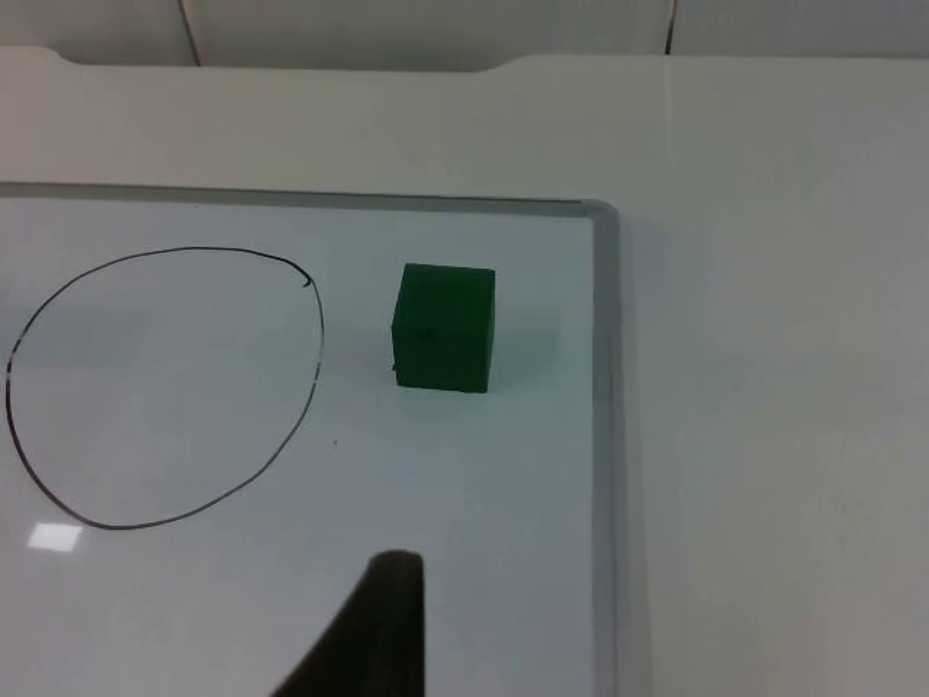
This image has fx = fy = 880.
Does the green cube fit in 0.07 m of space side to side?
Yes.

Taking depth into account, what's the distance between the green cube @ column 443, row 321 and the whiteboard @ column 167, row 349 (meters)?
Straight line: 0.174 m.

